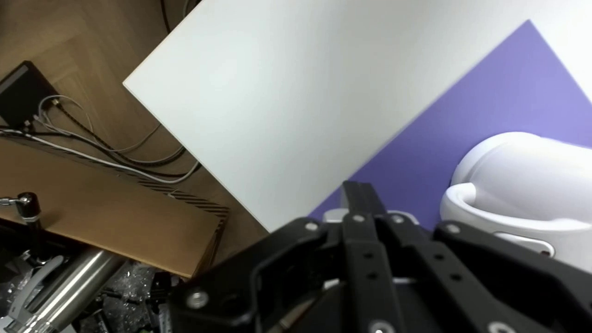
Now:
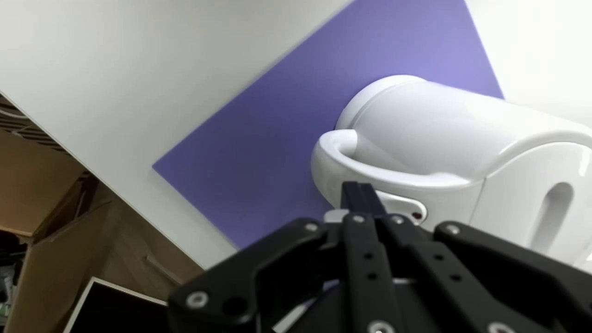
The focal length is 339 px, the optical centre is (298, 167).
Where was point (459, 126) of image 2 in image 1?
[575, 179]
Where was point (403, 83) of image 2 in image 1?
[513, 140]
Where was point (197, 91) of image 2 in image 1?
[337, 159]
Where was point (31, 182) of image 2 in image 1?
[186, 233]
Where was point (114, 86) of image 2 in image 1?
[280, 160]
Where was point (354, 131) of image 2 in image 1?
[472, 184]
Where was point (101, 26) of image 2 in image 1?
[274, 120]
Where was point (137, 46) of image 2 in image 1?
[296, 131]
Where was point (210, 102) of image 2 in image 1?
[347, 167]
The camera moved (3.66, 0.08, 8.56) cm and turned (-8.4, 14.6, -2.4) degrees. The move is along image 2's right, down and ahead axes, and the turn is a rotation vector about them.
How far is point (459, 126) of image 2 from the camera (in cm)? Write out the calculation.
Match in image 1: (575, 179)
Lens distortion: small
Without the rotation = (575, 179) rotated by (8.4, -14.6, 2.4) degrees = (454, 139)
Shift in y = 139 - 126 = 13 px
Pixels from centre = 139 - 167 = -28 px
Depth = (focal length · move down - pixels from centre · move ahead) / shift = (339 · 0.08 - (-28) · 8.56) / 13 = (27.12 - (-239.68)) / 13 = 266.8 / 13 = 20.5 cm
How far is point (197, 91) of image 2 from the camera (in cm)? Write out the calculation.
Match in image 1: (337, 159)
Lens distortion: small
Without the rotation = (337, 159) rotated by (8.4, -14.6, 2.4) degrees = (251, 108)
Shift in x = 251 - 197 = 54 px
Pixels from centre = 251 - 298 = -47 px
Depth = (focal length · move right - pixels from centre · move ahead) / shift = (339 · 3.66 - (-47) · 8.56) / 54 = (1240.74 - (-402.32)) / 54 = 1643.06 / 54 = 30.4 cm
